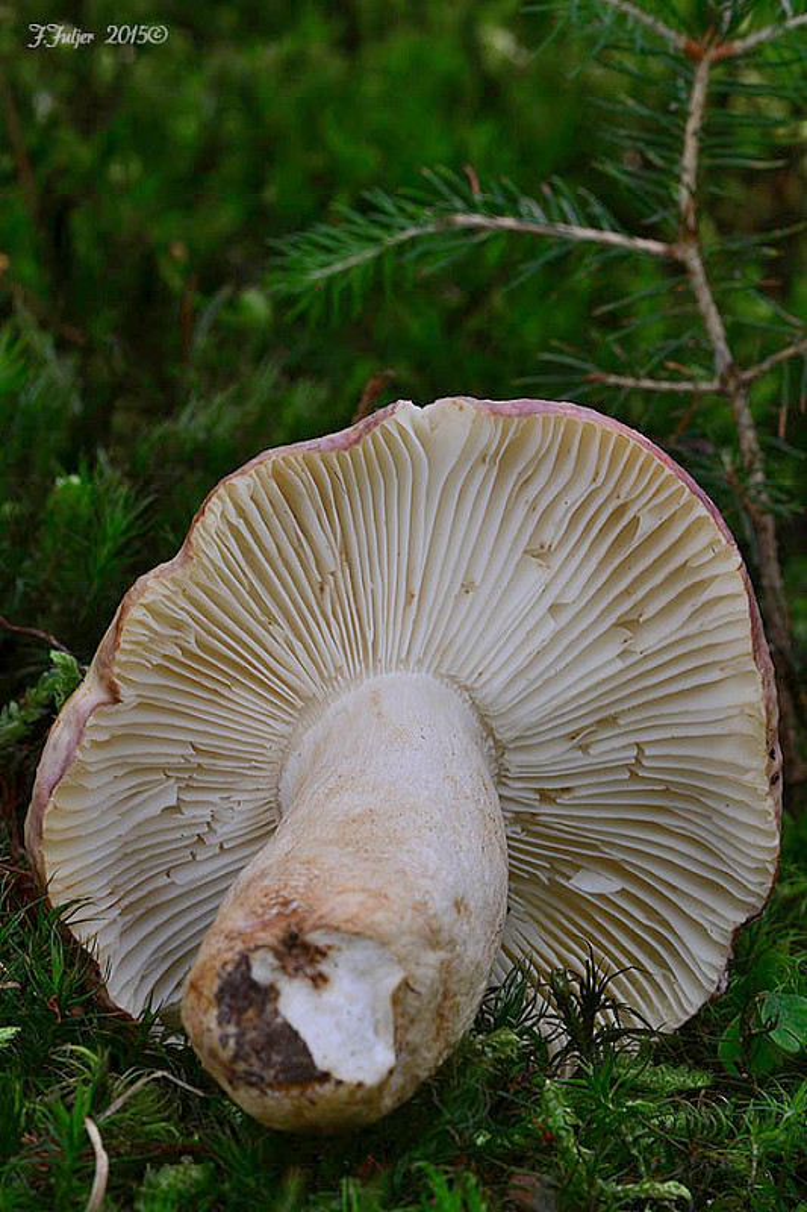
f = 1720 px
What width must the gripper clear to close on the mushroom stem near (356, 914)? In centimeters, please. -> 3.2 centimeters
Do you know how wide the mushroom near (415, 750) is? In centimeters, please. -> 10.4 centimeters
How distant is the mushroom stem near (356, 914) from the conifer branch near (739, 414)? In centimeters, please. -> 13.3 centimeters
